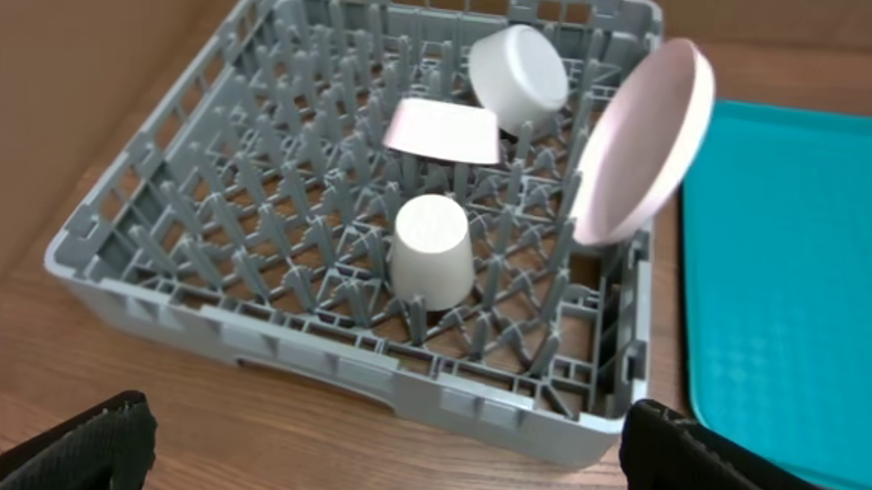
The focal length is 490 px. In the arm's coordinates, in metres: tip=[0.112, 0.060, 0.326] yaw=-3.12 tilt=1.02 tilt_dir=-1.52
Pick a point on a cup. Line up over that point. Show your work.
Cup: at (434, 274)
Where the gripper would land: below the picture
Error right in the picture ~ 0.024 m
Error up in the picture ~ 0.171 m
Picture right, in the arm's axes = (cos(yaw), sin(yaw)) = (cos(-3.12), sin(-3.12)) = (-1.000, -0.022)
Picture up, in the arm's axes = (-sin(yaw), cos(yaw)) = (0.022, -1.000)
Move = error right * picture right + error up * picture up = 0.024 * (-1.000, -0.022) + 0.171 * (0.022, -1.000) = (-0.020, -0.172) m
New position = tip + move = (0.112, 0.060) + (-0.020, -0.172) = (0.092, -0.112) m
Distance to move = sqrt((-0.020)**2 + (-0.172)**2) = 0.173 m
Lined up before moving (within 0.02 m)? 0.173 >= 0.02, so no
